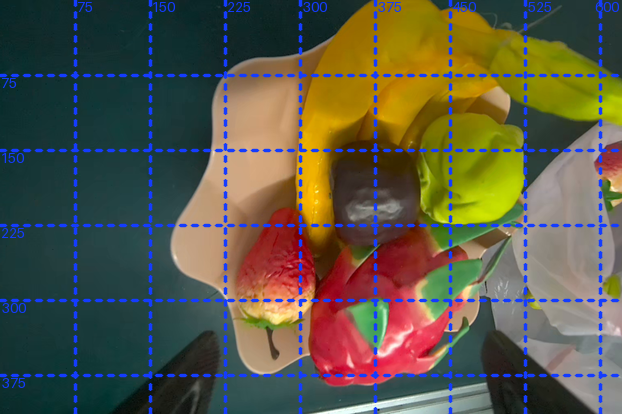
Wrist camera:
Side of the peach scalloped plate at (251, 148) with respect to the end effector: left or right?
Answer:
Left
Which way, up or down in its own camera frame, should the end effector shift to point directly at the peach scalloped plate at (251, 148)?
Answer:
Up
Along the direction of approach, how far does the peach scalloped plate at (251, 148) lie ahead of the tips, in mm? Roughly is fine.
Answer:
115mm
